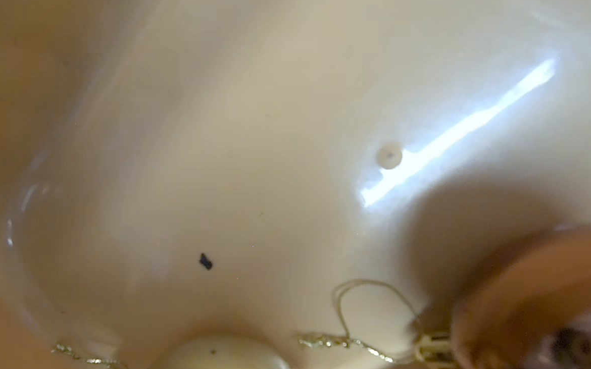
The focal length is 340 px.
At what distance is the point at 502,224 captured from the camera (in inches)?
3.86

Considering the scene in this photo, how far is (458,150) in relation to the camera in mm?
92

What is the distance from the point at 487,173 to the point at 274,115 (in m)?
0.053

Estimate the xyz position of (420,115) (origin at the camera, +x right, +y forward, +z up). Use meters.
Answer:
(0.027, 0.089, 0.014)

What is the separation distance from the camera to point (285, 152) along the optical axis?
8.9cm

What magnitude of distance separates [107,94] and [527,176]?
104mm

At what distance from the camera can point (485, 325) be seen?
82 millimetres

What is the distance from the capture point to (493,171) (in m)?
0.094

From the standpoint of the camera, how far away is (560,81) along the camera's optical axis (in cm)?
8.9

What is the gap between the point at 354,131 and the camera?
8.9cm

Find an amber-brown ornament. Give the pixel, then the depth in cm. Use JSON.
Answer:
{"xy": [589, 368], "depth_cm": 7.0}

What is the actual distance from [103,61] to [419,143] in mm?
78

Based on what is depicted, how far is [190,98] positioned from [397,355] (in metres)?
0.093

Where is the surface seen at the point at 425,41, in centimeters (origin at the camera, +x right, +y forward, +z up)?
(2.6, 8.4, 2.7)

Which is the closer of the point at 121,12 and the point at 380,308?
the point at 121,12

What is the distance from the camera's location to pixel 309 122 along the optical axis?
87mm
